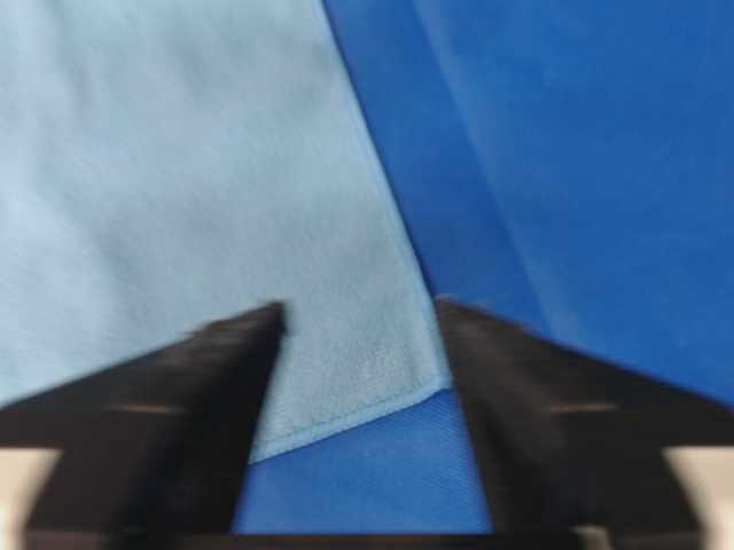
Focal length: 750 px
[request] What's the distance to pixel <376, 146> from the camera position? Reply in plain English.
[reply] The camera sees pixel <376, 146> at a depth of 29.8 cm.
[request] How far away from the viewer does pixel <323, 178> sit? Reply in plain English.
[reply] The distance from the camera to pixel <323, 178> is 29.0 cm.
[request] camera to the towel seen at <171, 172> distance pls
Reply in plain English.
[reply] The distance between the lens and the towel seen at <171, 172> is 29.0 cm.
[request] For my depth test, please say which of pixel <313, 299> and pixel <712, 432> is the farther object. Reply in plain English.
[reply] Comparing pixel <313, 299> with pixel <712, 432>, the object at greater depth is pixel <313, 299>.
